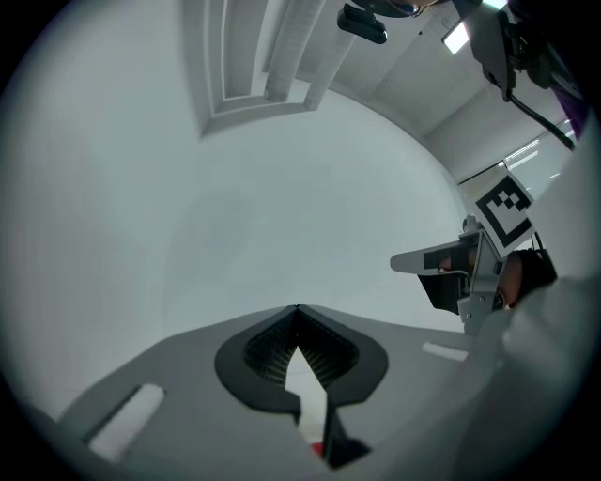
Q: Can you tell how far the surface at (257, 308) is from the camera, in cm? Round it. Reply in plain English.
A: About 37 cm.
Q: Which is more close to camera, the surface at (237, 240) or the surface at (365, 119)? Reply in plain English.
A: The surface at (237, 240) is the nearer one.
Q: closest to cam between the surface at (404, 294) and the surface at (192, 167)? Reply in plain English.
A: The surface at (192, 167) is closest.
Q: How far does the surface at (192, 167) sit from the surface at (378, 292), in cm? Round it. Reply in plain English.
A: 82 cm or so.
Q: Guess how far the surface at (378, 292) is from the lens. (in cm) Round it. Reply in plain English.
A: It's 48 cm away.
Q: Say how far the surface at (254, 117) is from the surface at (404, 294). (in cm) Round it. Reply in plain English.
A: roughly 106 cm
Q: Find the depth of the surface at (254, 117). (in cm) Round it. Reply in plain English.
A: It's about 53 cm away.
